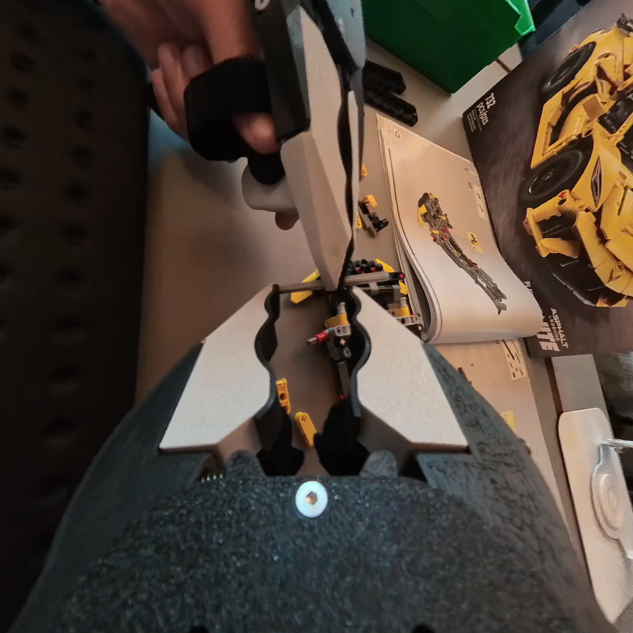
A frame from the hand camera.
Seen from the camera, the axle near (298, 287) lies at a depth of 13.9 centimeters.
The camera is separated from the spot at pixel (38, 475) by 10.4 centimeters.
In this image, the depth of the open instruction booklet near (445, 222) is roughly 32.6 centimeters.
Seen from the camera, the green bin near (445, 34) lies at a depth of 33.3 centimeters.
The spot at pixel (617, 192) appears at a camera distance of 28.0 centimeters.
The Euclidean distance from the open instruction booklet near (445, 222) to the green bin near (445, 34) measures 23.9 centimeters.
Between the spot at pixel (256, 321) and the spot at pixel (622, 395), the more distant from the lens is the spot at pixel (622, 395).
